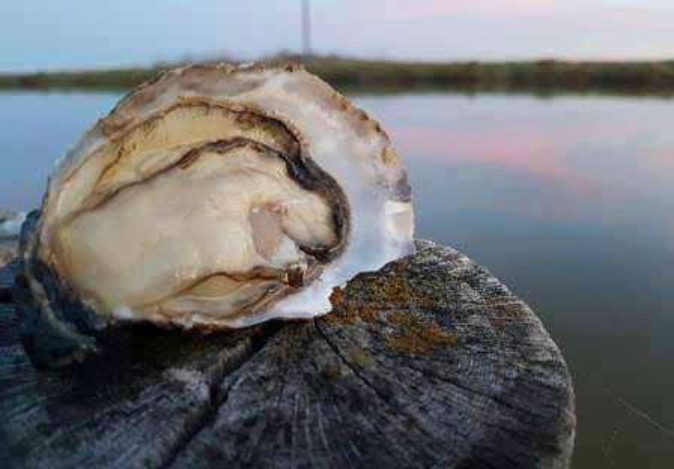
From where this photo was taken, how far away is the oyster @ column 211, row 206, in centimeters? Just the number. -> 23.8
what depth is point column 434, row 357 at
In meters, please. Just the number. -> 0.228
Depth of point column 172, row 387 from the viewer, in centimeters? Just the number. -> 21.6
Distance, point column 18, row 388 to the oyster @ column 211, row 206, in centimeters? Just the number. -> 5.8
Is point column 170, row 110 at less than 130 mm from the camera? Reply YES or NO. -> NO
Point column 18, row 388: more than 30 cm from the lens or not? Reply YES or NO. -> NO
